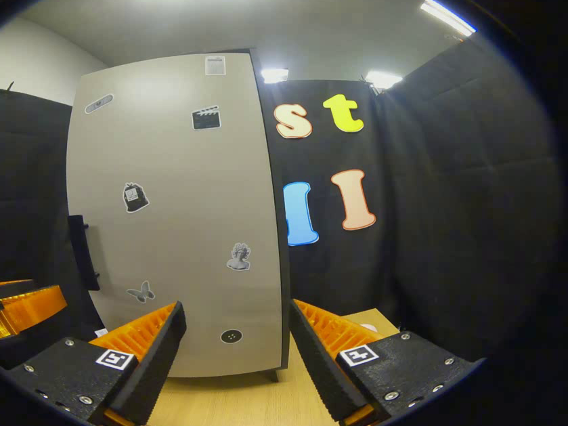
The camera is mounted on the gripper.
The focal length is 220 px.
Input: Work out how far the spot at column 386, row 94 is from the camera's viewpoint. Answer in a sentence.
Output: That's 99.4 centimetres.
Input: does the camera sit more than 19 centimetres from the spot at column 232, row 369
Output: Yes
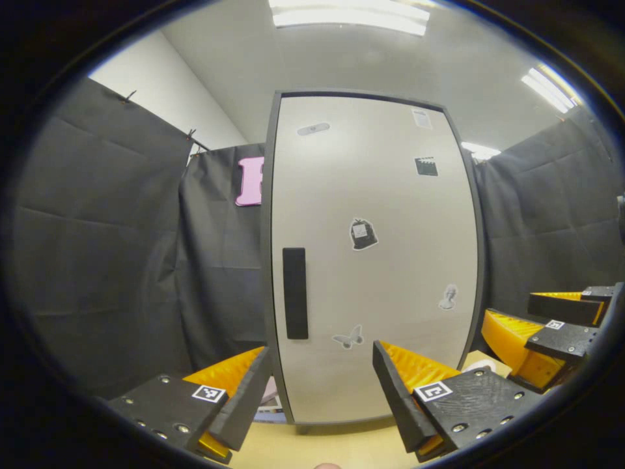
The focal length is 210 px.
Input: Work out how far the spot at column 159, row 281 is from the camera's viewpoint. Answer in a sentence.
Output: That's 77.8 centimetres.
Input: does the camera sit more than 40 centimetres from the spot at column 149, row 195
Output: Yes
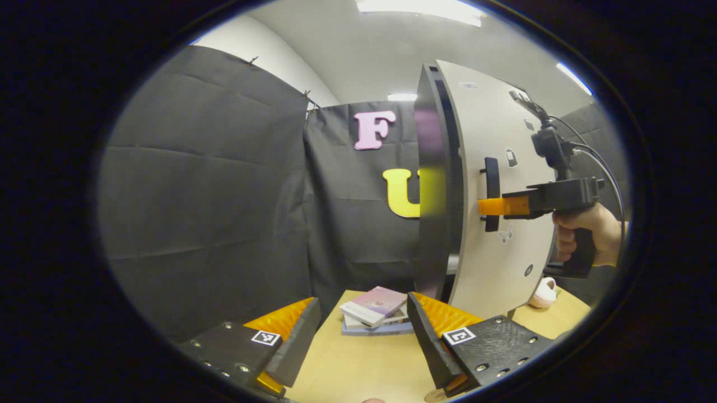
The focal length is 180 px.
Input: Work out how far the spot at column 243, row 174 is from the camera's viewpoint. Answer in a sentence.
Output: That's 72.4 centimetres.
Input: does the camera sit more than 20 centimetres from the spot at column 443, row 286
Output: Yes
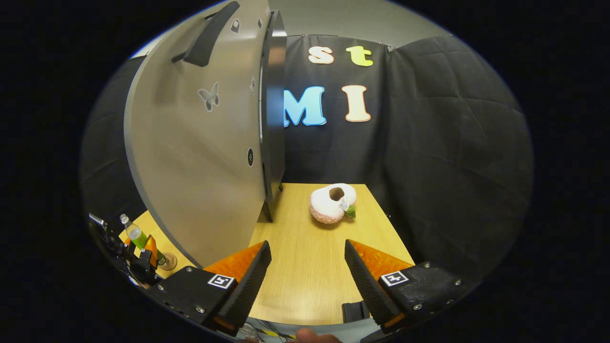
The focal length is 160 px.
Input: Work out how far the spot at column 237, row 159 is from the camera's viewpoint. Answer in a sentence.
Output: That's 24.4 centimetres.
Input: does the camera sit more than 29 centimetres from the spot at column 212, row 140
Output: No
